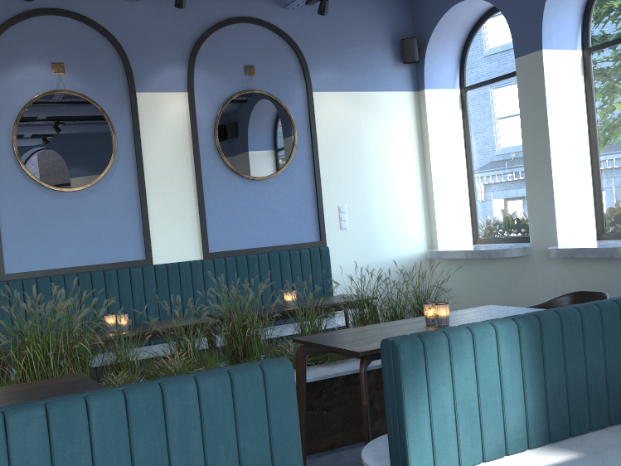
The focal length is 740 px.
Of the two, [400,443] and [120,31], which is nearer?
[400,443]

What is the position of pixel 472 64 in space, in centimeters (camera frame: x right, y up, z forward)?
(170, 178, 791)

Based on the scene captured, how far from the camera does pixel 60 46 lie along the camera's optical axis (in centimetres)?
615

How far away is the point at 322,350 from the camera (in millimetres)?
4022

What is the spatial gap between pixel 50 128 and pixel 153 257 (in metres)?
1.40

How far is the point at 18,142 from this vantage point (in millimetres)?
5944

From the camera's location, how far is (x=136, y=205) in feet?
21.0

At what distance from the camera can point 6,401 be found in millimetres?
2994

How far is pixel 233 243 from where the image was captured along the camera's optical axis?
684 cm

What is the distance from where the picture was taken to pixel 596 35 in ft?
21.4

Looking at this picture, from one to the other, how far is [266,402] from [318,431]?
2.21m

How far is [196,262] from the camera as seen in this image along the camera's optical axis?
21.6 feet

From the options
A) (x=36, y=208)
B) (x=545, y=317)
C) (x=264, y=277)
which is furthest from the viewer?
(x=264, y=277)

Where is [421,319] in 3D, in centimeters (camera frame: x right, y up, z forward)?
(65, -51, 438)

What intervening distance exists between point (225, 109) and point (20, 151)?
6.21ft

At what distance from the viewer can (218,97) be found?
6.82m

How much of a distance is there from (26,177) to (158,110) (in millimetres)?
1301

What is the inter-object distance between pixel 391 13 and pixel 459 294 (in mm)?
3008

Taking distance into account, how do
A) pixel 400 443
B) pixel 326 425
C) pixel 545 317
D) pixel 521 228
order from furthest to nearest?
1. pixel 521 228
2. pixel 326 425
3. pixel 545 317
4. pixel 400 443

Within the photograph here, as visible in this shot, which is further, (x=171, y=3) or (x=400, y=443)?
(x=171, y=3)

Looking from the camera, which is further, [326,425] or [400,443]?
[326,425]

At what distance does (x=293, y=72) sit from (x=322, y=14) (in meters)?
0.68

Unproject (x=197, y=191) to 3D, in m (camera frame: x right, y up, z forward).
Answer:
(-1.03, 0.37, 6.67)
